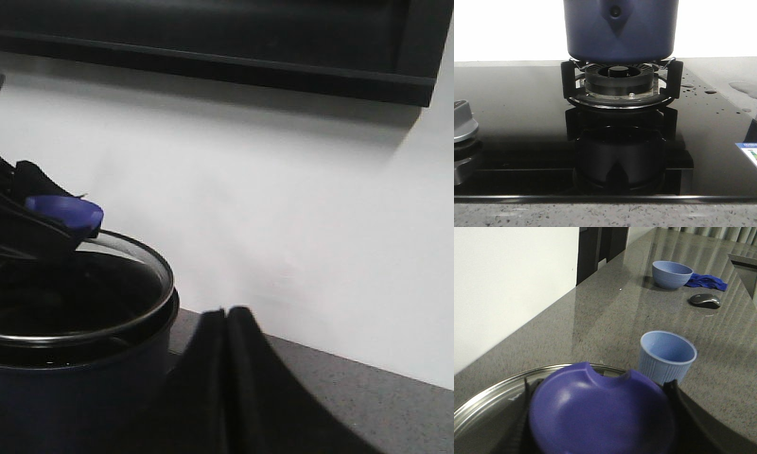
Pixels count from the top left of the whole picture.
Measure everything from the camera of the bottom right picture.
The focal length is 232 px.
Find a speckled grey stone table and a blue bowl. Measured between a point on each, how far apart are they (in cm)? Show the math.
Speckled grey stone table: pixel (610, 316), depth ≈ 61.1 cm
Blue bowl: pixel (672, 274), depth ≈ 77.6 cm
Difference in the image plane ≈ 25.9 cm
Depth difference = 77.6 − 61.1 = 16.5 cm
Straight-line distance = √(difference in the image plane² + depth difference²) = √(25.9² + 16.5²) = 30.7 cm
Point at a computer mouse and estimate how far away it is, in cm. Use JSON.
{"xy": [704, 300], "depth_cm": 73.1}
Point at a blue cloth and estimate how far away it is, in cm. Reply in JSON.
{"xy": [708, 281], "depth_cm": 91.3}
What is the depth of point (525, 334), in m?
0.49
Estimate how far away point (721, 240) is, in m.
2.10
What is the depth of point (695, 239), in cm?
197.5
